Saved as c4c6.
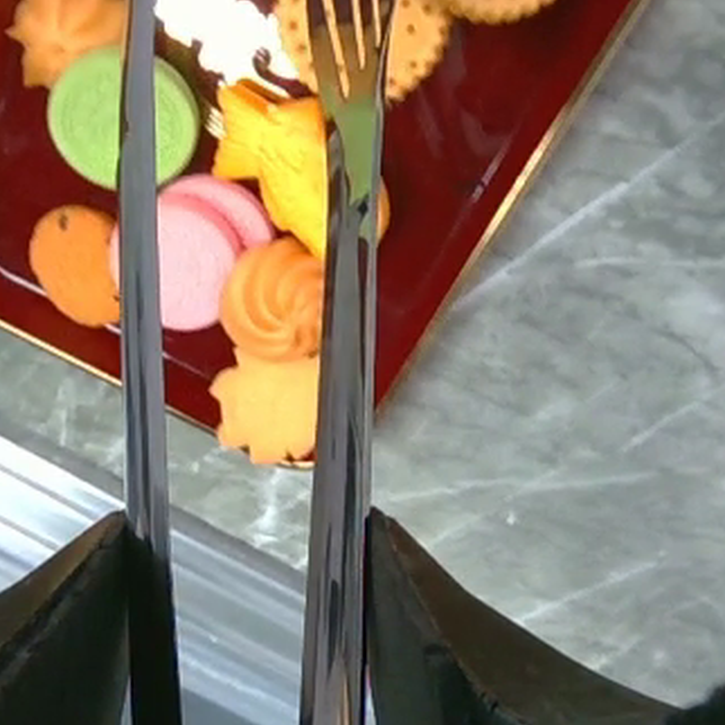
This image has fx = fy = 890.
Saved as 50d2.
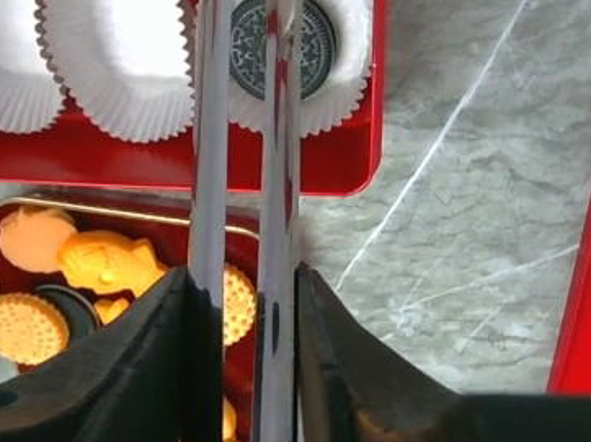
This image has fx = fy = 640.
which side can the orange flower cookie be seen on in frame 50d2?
left
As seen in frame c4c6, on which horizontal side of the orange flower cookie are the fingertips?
right
